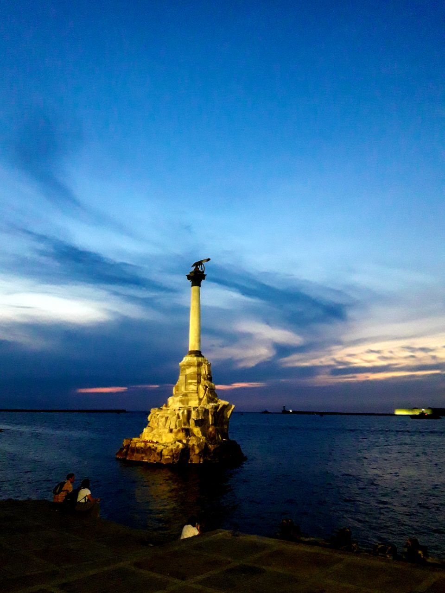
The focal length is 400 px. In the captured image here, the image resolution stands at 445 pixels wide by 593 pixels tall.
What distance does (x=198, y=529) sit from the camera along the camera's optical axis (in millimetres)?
9125

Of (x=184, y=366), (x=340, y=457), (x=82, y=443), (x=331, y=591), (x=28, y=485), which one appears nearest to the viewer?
(x=331, y=591)

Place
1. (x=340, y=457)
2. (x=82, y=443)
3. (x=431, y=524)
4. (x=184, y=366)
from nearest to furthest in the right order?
(x=431, y=524) < (x=184, y=366) < (x=340, y=457) < (x=82, y=443)

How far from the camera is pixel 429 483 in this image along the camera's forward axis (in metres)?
32.7

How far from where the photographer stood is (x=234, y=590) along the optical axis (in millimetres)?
5227

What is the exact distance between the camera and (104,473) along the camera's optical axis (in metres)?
34.6

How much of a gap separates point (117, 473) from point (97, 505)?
1010 inches

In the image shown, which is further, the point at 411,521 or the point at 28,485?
the point at 28,485

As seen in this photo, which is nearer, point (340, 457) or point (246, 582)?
point (246, 582)

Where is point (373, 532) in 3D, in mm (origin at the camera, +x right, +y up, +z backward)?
(7241, -11312, -19094)

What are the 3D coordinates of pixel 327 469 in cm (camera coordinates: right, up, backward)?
(1059, -1744, -3997)

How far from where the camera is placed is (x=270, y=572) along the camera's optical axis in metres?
5.89

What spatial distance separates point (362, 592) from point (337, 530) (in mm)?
15846

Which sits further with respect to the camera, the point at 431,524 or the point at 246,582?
the point at 431,524

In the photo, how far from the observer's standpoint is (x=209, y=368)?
144 ft

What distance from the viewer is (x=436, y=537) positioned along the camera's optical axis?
1844 centimetres

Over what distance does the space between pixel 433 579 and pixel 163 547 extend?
14.1 ft

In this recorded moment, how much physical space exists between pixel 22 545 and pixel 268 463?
38.8 metres

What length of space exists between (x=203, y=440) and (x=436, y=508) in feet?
66.8

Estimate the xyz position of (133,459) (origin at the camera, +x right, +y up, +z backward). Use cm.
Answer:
(-918, -1681, -4094)

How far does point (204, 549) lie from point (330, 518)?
17157mm

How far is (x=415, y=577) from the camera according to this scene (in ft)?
18.2

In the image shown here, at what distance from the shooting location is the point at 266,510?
2252cm
